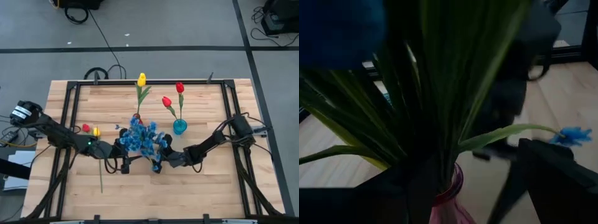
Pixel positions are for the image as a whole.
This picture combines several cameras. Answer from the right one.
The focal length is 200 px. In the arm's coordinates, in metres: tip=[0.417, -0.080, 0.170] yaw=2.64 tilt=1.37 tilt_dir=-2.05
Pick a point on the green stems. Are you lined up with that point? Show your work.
Green stems: at (430, 106)
Spot straight below the gripper: (481, 148)
Offset right in the image ≈ -0.022 m
Offset up in the image ≈ -0.006 m (as if seen from straight overhead; perspective puts the point's pixel above the landing spot)
Image right, in the arm's axes = (cos(yaw), sin(yaw)) = (cos(2.64), sin(2.64)) = (-0.877, 0.481)
Image up, in the arm's axes = (-sin(yaw), cos(yaw)) = (-0.481, -0.877)
Move = offset right · image right + offset up · image up = -0.022 · (-0.877, 0.481) + (-0.006) · (-0.481, -0.877) = (0.022, -0.005) m
Target = tip + move = (0.417, -0.080) + (0.022, -0.005) = (0.439, -0.085) m
Distance to move = √(0.022² + (-0.005)²) = 0.023 m
Lined up (within 0.02 m)? 0.023 ≥ 0.02, so no
